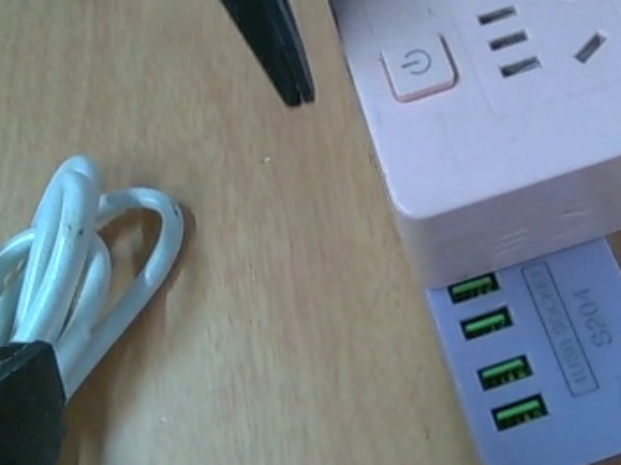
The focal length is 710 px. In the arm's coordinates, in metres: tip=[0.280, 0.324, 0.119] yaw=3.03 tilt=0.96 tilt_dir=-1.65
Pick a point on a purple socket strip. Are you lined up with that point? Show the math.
Purple socket strip: pixel (553, 379)
Spot straight below the gripper: (405, 451)
Gap right in the picture: about 0.036 m
Gap up in the picture: about 0.013 m
Picture right, in the arm's axes = (cos(yaw), sin(yaw)) = (cos(3.03), sin(3.03)) = (-0.994, 0.111)
Picture up, in the arm's axes = (-sin(yaw), cos(yaw)) = (-0.111, -0.994)
Move = gap right * picture right + gap up * picture up = 0.036 * (-0.994, 0.111) + 0.013 * (-0.111, -0.994) = (-0.037, -0.009) m
Target = tip + move = (0.280, 0.324) + (-0.037, -0.009) = (0.243, 0.315) m
Length of the move = sqrt((-0.037)^2 + (-0.009)^2) = 0.038 m
Lined up (within 0.02 m)? 0.038 >= 0.02, so no
